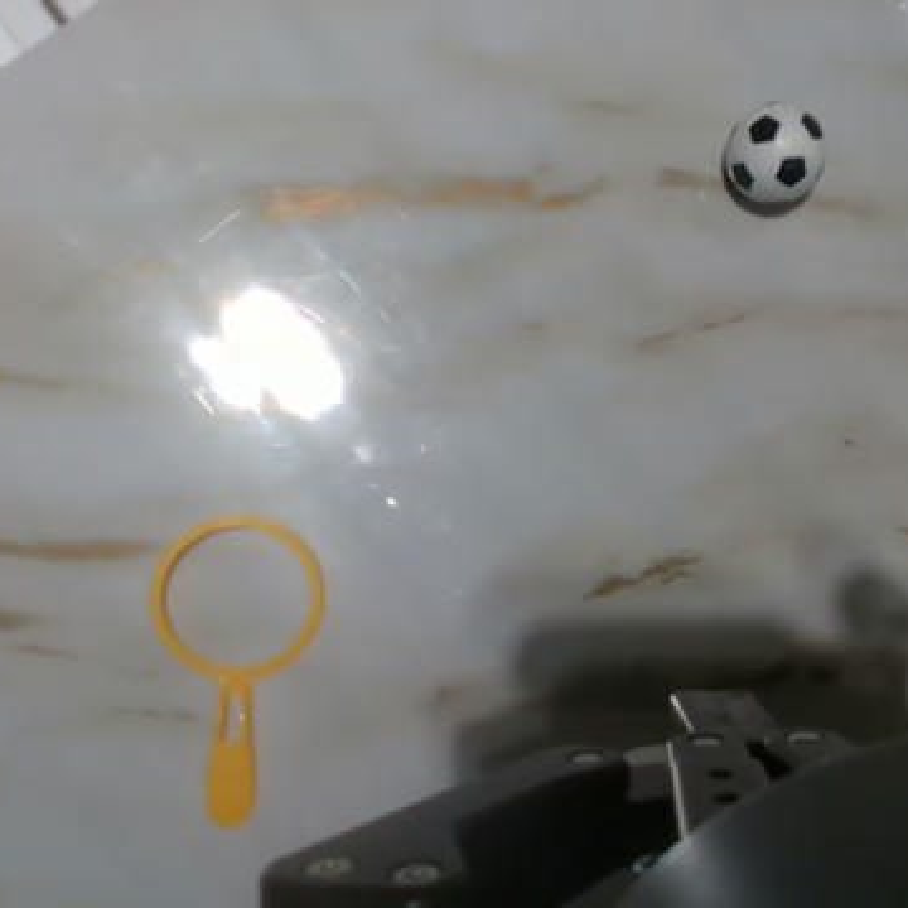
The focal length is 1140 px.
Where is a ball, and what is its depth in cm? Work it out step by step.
Location: (775, 155)
Edge pixels: (722, 160), (826, 160)
Apparent span = 826 - 722 = 104 px
Actual span: about 3.6 cm
Distance from the camera = focal length * actual span / apparent span = 1140 * 3.6 / 104 = 39.5 cm
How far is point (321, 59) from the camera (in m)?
0.418
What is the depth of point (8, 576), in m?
0.404
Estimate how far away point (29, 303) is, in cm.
40.6
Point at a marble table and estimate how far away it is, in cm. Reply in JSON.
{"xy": [576, 432], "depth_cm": 42.5}
